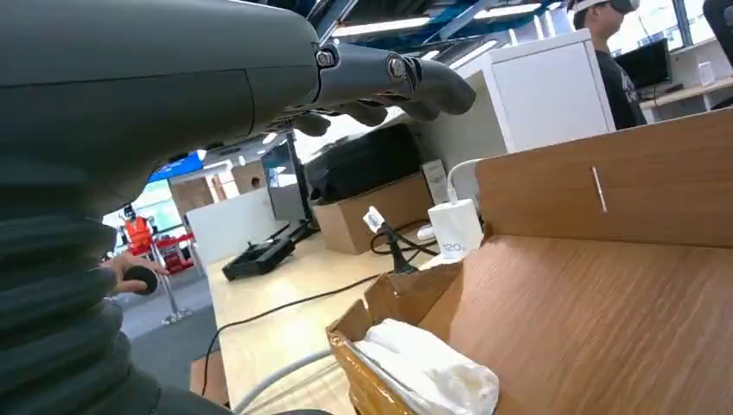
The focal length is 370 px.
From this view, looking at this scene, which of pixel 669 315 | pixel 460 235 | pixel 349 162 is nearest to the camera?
pixel 669 315

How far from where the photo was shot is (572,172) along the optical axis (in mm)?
212

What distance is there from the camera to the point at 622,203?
0.19m

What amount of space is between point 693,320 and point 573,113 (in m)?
0.43

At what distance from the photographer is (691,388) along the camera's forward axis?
0.13m

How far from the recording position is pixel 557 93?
0.50 m

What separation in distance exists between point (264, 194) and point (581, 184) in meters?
1.53

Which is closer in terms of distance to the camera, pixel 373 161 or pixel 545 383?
pixel 545 383

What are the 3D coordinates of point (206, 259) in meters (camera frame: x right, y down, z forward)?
(-0.686, 0.209, 1.526)

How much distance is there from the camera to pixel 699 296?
0.496 ft

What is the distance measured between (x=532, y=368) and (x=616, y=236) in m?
0.09

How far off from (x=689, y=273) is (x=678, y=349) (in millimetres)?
40

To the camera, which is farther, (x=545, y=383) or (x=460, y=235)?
(x=460, y=235)

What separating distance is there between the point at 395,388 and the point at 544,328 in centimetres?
8.6

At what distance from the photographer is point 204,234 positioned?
153.5 centimetres

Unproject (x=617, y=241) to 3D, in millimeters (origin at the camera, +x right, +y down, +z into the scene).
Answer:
(136, 18, 203)

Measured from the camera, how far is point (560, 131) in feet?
1.64

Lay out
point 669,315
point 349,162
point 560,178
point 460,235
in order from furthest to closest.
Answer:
point 349,162
point 460,235
point 560,178
point 669,315

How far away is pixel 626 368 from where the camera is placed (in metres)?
0.15

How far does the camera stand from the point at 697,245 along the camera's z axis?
0.17 metres

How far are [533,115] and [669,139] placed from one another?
337mm

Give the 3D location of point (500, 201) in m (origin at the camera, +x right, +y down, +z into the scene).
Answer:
(0.095, -0.006, 0.274)
